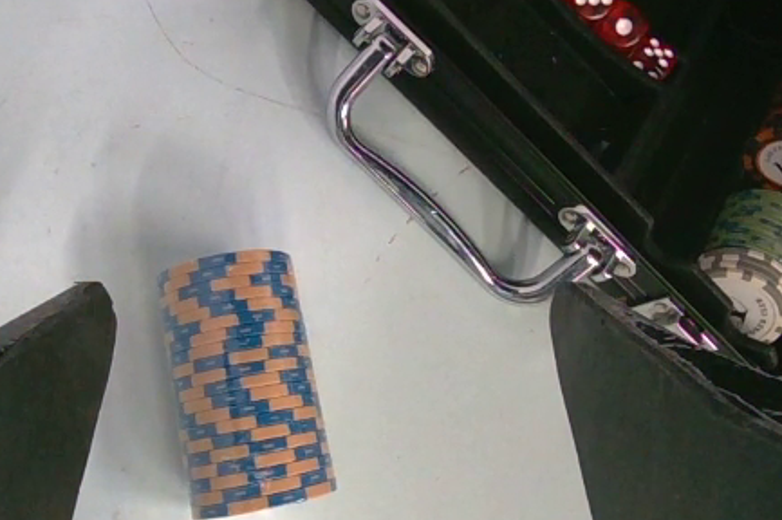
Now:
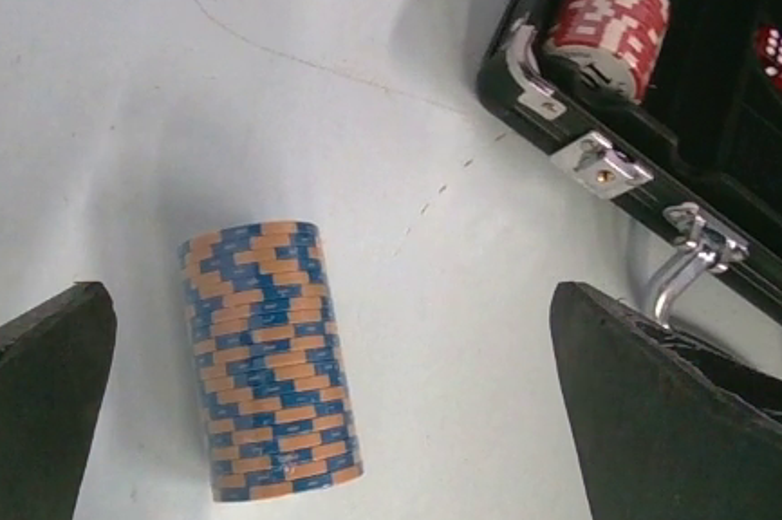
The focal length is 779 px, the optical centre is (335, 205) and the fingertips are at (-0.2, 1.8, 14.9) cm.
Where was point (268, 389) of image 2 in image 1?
[244, 408]
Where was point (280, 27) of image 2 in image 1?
[252, 70]
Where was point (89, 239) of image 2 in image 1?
[71, 269]
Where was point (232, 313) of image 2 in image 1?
[209, 337]
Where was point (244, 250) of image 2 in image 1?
[220, 277]
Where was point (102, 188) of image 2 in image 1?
[84, 222]
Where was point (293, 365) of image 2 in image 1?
[268, 385]
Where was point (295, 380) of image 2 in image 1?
[269, 399]
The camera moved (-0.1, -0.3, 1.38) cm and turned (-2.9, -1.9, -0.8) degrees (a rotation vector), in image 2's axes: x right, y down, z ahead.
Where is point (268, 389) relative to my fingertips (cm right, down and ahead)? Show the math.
Same point in image 1: (244, 408)
Lens distortion: small
With the camera's turn undone = (244, 408) rotated by (2.9, 1.9, 0.8) degrees = (269, 365)
Disparity in y = 365 - 389 = -24 px
Pixels from centre = 365 - 205 = 160 px
Depth = (focal length × move down - pixels from centre × move ahead) / disparity = (779 × (-0.3) - 160 × 1.38) / (-24) = (-233.7 - 220.8) / (-24) = -454.5 / (-24) = 18.9 cm
Right of the camera = (x - centre x) × depth / focal length = (268 - 335) × 18.9 / 779 = -1.6 cm
Down from the camera = (y - centre y) × depth / focal length = (389 - 205) × 18.9 / 779 = 4.5 cm
From the fingertips = (right, down, depth) - fingertips = (-1.6, 4.5, 18.9) - (-0.2, 1.8, 14.9) = (-1.4, 2.7, 4.0) cm
Between the fingers? no
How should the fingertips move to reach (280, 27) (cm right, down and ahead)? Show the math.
Same point in image 1: (252, 70)
Lens distortion: small
With the camera's turn undone = (252, 70) rotated by (2.9, 1.9, 0.8) degrees = (280, 28)
Disparity in y = 28 - 27 = 1 px, too small to triangulate
Depth ≈ 26.1 cm
Right of the camera = (x - centre x) × depth / focal length = (280 - 335) × 26.1 / 779 = -1.8 cm
Down from the camera = (y - centre y) × depth / focal length = (27 - 205) × 26.1 / 779 = -6.0 cm
From the fingertips = (right, down, depth) - fingertips = (-1.8, -6.0, 26.1) - (-0.2, 1.8, 14.9) = (-1.6, -7.8, 11.2) cm
Between the fingers? no
